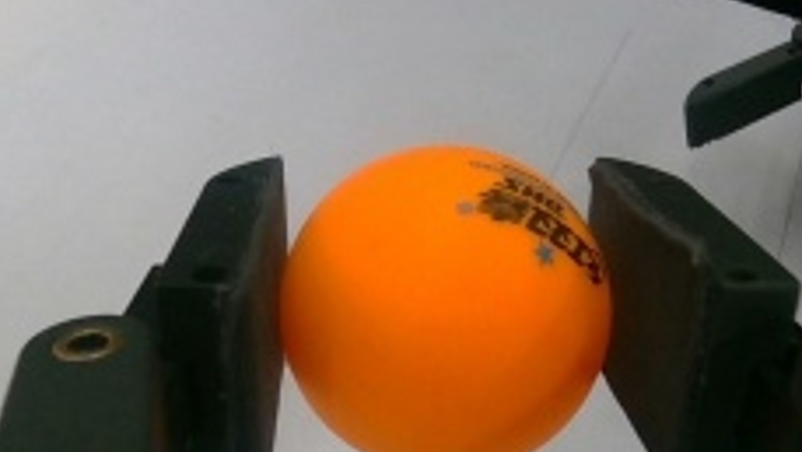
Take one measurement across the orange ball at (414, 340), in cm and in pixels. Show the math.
Physical size ~ 4.2 cm
Opposite edges: (330, 425), (558, 197)
Size in the image = sqrt((558 - 330)**2 + (425 - 197)**2) = 322 px
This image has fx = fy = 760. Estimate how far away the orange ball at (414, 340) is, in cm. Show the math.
Distance from the camera = focal length * physical size / size in the image = 760 * 4.2 / 322 = 9.9 cm
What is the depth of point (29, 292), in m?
0.253
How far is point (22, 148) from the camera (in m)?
0.293
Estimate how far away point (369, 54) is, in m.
0.351
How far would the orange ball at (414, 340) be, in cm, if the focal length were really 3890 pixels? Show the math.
Distance from the camera = focal length * physical size / size in the image = 3890 * 4.2 / 322 = 50.7 cm
